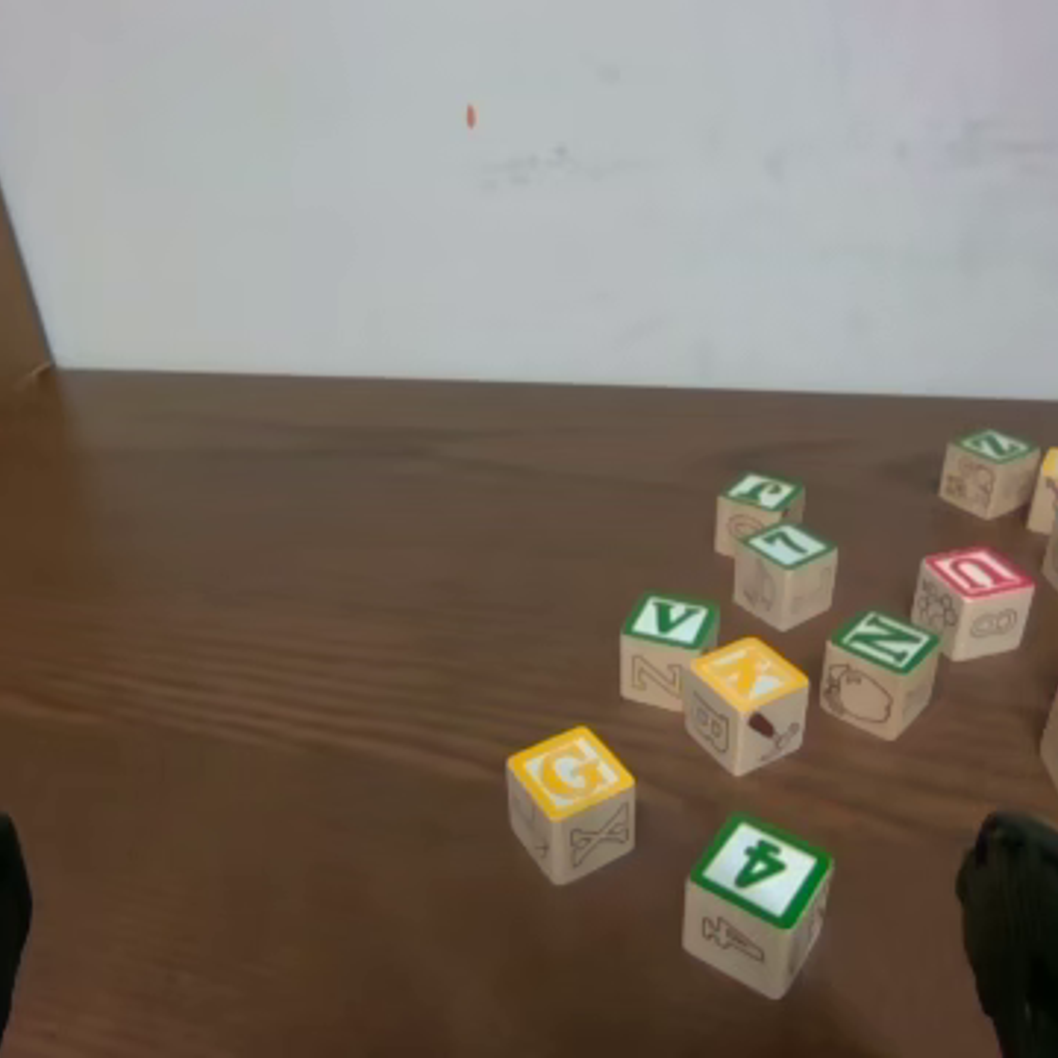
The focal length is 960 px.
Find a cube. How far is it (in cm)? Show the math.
Position in the image: (568, 777)
Endpoints: (542, 740), (605, 866)
Size in pixels = sqrt((605 - 542)^2 + (866 - 740)^2) = 141 px
Real size ≈ 4.3 cm
Depth = focal length * real size / size in pixels = 960 * 4.3 / 141 = 29.3 cm
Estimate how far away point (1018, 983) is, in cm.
8.6
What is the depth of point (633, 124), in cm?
54.2
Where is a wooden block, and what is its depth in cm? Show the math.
Position in the image: (762, 871)
Endpoints: (720, 972), (789, 835)
Size in pixels = sqrt((789 - 720)^2 + (972 - 835)^2) = 153 px
Real size ≈ 4.2 cm
Depth = focal length * real size / size in pixels = 960 * 4.2 / 153 = 26.4 cm
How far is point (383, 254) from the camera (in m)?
0.621
